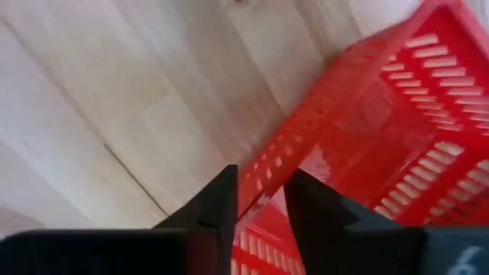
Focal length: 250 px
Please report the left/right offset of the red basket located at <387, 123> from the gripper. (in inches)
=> right: 2.9 inches
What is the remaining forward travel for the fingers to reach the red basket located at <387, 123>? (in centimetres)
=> 4.1 centimetres
